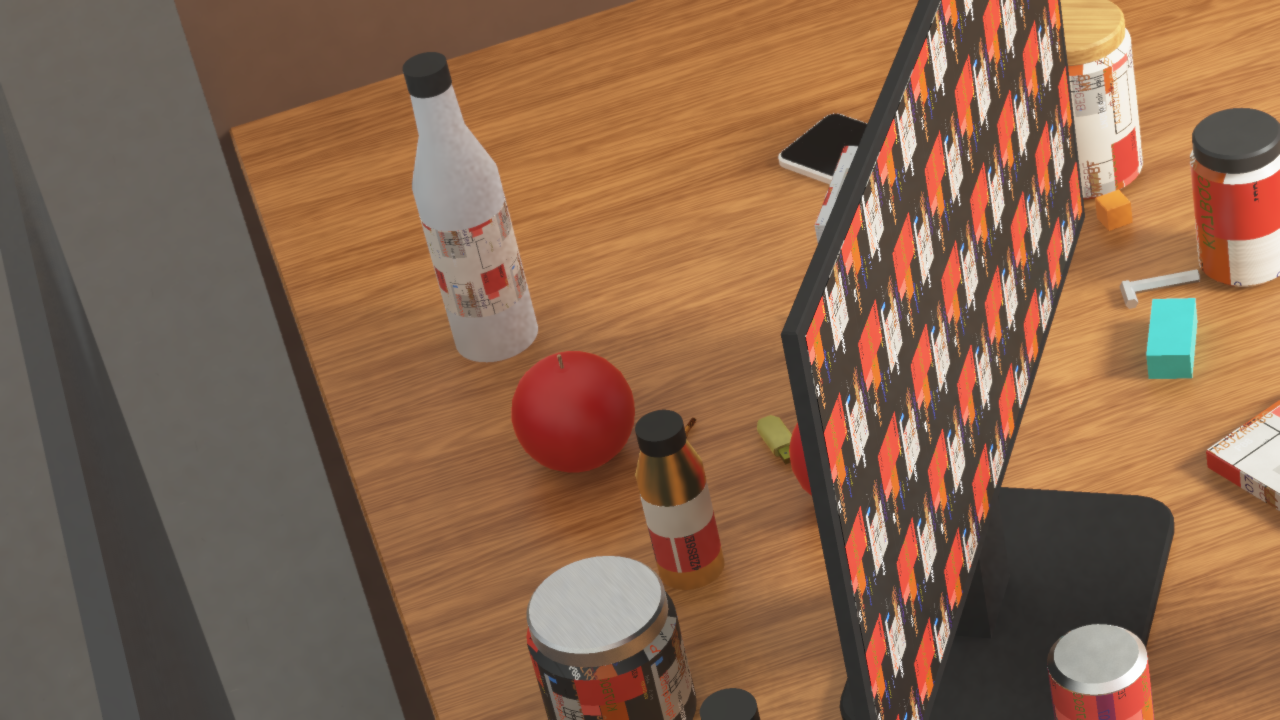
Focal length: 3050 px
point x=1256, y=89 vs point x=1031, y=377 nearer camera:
Point x=1031, y=377.
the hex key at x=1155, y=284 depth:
2.07 meters.
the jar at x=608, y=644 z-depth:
1.75 meters.
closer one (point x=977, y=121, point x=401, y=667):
Point x=977, y=121.
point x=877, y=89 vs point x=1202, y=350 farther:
Point x=877, y=89.
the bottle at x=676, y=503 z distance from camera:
1.88 meters.
